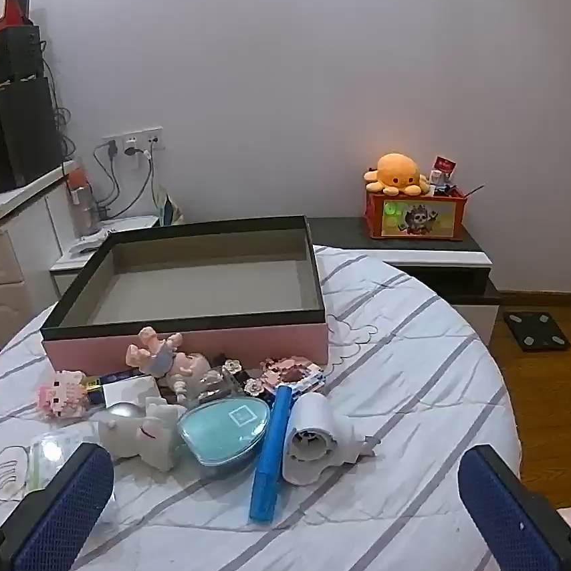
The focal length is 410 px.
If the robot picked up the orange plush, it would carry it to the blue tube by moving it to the left in the frame.
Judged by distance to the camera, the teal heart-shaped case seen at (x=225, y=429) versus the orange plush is closer.
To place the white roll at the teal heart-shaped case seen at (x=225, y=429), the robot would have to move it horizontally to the left in the image.
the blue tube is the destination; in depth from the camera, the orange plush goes closer
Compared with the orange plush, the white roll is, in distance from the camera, closer.
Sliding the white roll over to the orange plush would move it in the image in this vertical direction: up.
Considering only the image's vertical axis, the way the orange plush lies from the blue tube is up.
